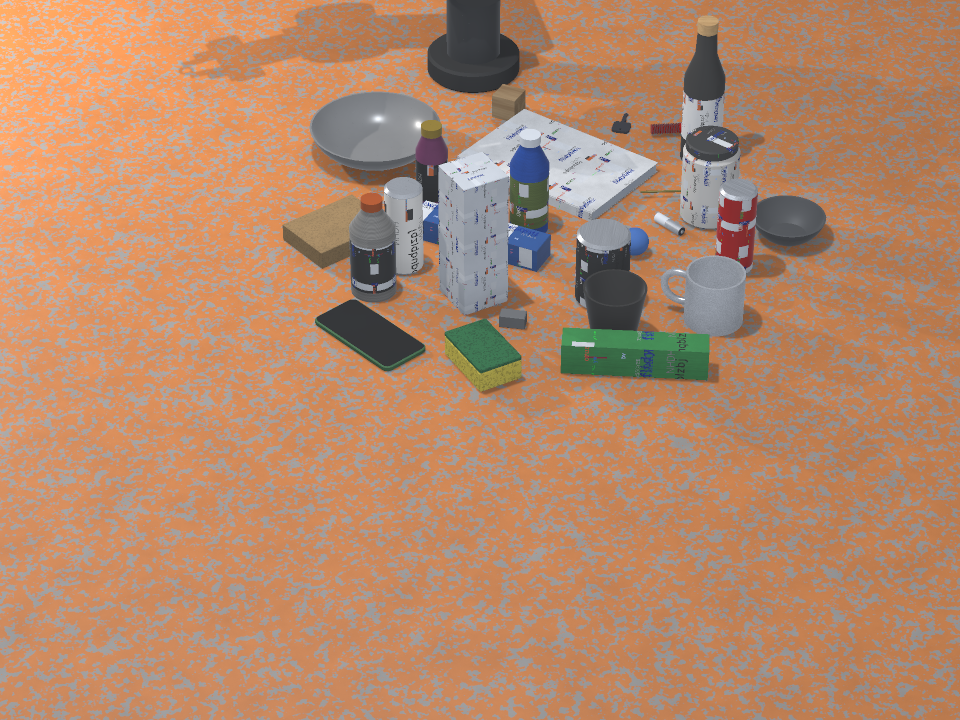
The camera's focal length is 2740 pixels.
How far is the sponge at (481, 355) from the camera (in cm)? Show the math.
Real size ≈ 7.4 cm
Opposite edges: (463, 373), (502, 336)
Apparent size = √((502 − 463)² + (373 − 336)²) = 54 px
Depth = focal length × real size ÷ apparent size = 2740 × 7.4 ÷ 54 = 375.5 cm
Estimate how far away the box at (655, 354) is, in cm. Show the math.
Real size ≈ 19.4 cm
Opposite edges: (561, 350), (708, 357)
Apparent size = √((708 − 561)² + (357 − 350)²) = 147 px
Depth = focal length × real size ÷ apparent size = 2740 × 19.4 ÷ 147 = 361.6 cm
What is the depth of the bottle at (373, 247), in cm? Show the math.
Real size ≈ 6.1 cm
Opposite edges: (350, 248), (395, 247)
Apparent size = √((395 − 350)² + (248 − 247)²) = 45 px
Depth = focal length × real size ÷ apparent size = 2740 × 6.1 ÷ 45 = 371.4 cm
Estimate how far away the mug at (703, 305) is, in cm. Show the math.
Real size ≈ 10.7 cm
Opposite edges: (703, 257), (703, 333)
Apparent size = 333 − 257 = 76 px
Depth = focal length × real size ÷ apparent size = 2740 × 10.7 ÷ 76 = 385.8 cm
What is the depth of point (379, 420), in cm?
356.2
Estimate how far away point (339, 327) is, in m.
3.71
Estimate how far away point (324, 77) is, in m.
4.25
